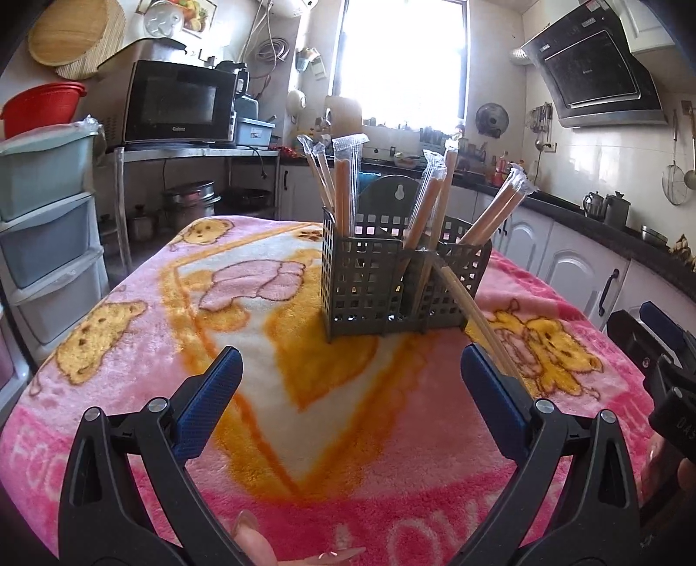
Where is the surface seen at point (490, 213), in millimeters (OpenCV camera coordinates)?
(146, -66, 242)

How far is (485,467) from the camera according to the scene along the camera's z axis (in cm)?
13.8

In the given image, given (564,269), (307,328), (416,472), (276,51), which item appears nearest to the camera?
(416,472)

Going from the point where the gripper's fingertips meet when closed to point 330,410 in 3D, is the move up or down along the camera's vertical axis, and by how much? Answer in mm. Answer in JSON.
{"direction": "down", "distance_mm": 67}

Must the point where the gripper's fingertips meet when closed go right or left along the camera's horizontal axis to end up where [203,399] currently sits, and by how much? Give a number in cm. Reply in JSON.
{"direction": "left", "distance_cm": 4.8}

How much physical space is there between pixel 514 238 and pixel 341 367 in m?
1.118

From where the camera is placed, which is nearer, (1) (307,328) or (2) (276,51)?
(1) (307,328)

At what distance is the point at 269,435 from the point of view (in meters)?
0.159

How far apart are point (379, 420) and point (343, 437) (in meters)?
0.032

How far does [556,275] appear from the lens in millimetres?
692

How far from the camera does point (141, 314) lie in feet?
0.841

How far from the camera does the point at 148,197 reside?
3.098 feet

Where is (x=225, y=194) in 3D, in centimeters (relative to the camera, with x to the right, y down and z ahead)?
(-71.3, -48.5, 140.5)

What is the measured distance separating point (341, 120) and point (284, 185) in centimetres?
79.4

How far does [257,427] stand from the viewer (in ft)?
0.537

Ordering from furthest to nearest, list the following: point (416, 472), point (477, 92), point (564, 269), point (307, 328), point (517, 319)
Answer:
point (477, 92)
point (564, 269)
point (517, 319)
point (307, 328)
point (416, 472)

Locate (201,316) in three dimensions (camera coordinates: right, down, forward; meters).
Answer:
(-0.168, 0.045, 0.274)

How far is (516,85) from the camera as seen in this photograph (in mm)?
1513

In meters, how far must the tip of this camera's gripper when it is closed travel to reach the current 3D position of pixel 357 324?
0.144

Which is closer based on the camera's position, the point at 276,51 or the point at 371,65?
the point at 276,51

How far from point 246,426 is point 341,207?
0.595 ft

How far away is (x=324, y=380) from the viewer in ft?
0.713

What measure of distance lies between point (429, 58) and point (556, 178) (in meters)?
1.462

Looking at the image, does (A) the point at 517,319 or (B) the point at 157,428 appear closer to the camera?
(B) the point at 157,428

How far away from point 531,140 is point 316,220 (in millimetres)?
1825

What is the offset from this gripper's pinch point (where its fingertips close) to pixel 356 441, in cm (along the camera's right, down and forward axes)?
(0.7, 8.0, 3.3)

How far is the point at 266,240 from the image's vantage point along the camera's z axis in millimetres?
537
